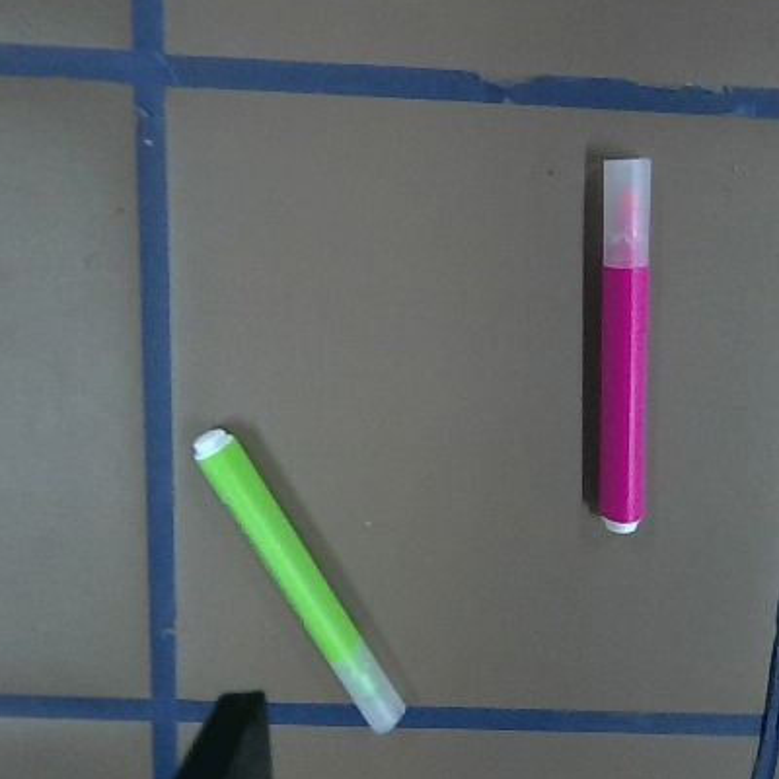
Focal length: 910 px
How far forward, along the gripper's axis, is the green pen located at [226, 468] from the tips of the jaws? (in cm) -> 17.2cm
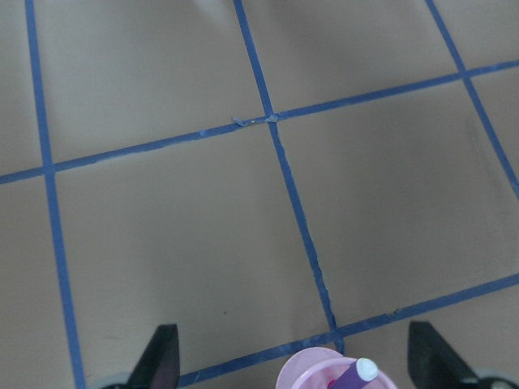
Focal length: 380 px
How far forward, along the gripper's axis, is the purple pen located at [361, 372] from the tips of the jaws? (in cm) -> 8.9cm
